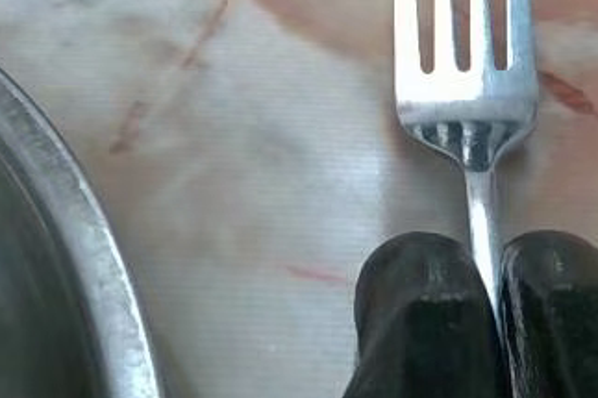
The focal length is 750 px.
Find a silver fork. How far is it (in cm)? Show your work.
Position in the image: (473, 111)
Endpoints: (395, 86), (537, 86)
Size in pixels = 537 − 395 = 142 px
Actual size ≈ 2.6 cm
Distance from the camera = focal length × actual size / size in pixels = 750 × 2.6 / 142 = 13.7 cm
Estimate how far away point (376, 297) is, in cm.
9.6
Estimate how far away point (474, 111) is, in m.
0.133
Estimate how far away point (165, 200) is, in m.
0.125
